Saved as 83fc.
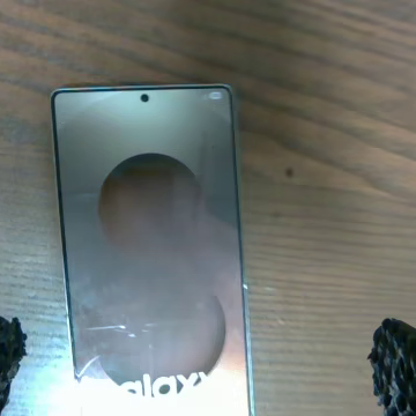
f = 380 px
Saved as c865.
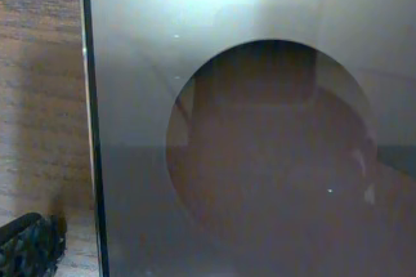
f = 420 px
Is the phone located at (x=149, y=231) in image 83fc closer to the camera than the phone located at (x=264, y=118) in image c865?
no
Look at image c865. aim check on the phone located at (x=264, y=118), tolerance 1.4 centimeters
no
